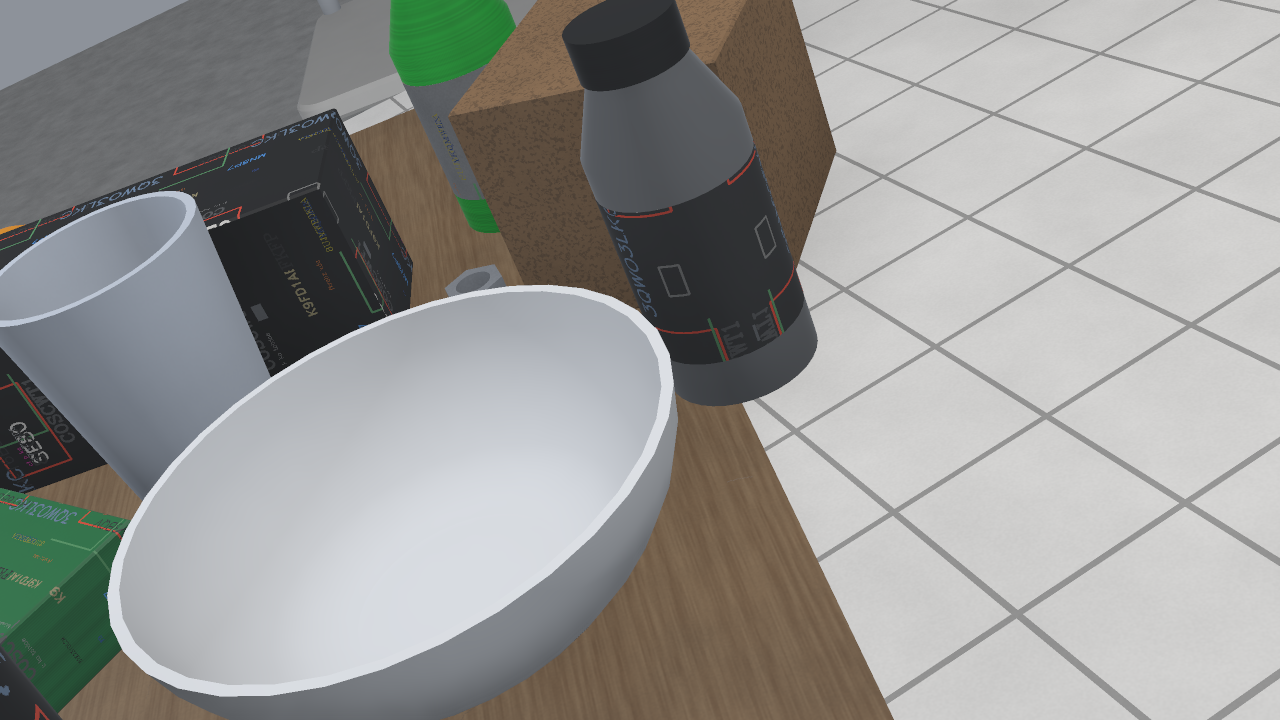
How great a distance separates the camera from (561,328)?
383 millimetres

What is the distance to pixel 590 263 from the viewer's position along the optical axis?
1.471 ft

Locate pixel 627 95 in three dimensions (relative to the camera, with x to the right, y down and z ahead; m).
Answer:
(-0.003, -0.066, 0.352)

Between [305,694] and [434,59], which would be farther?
[434,59]

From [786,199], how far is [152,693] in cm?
23.2

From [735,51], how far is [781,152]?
0.042 meters

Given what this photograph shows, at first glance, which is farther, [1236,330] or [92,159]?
[92,159]

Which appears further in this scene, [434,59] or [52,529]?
[434,59]

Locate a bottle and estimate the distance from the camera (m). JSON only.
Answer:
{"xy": [687, 205], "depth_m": 0.360}

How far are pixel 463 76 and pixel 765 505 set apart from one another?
0.724 ft

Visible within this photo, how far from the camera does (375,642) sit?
35.7 centimetres

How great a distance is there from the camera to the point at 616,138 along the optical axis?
356 mm

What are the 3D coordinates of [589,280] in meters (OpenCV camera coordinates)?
(-0.016, -0.026, 0.453)

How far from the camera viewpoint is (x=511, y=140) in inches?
16.83

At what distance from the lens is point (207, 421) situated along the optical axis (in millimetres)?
410

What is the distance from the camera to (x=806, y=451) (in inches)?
14.48

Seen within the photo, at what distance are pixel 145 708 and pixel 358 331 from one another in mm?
115

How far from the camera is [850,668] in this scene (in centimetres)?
30.2
